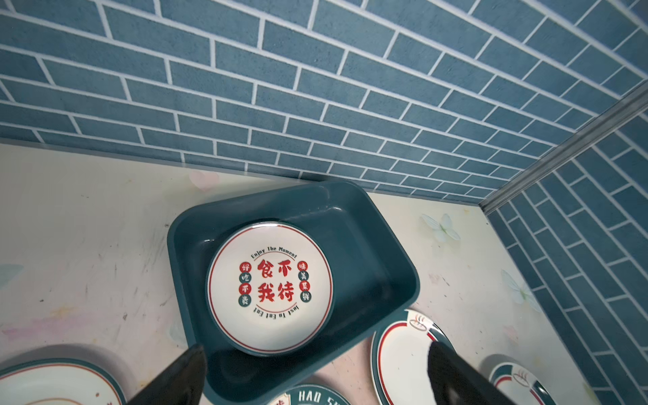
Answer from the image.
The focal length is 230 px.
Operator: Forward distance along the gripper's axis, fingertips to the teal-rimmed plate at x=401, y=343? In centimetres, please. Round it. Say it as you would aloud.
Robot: twenty centimetres
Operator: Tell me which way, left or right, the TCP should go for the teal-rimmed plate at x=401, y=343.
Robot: right
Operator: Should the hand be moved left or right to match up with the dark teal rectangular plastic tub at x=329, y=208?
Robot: right
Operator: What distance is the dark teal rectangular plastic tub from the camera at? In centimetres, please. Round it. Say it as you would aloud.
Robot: forty-nine centimetres
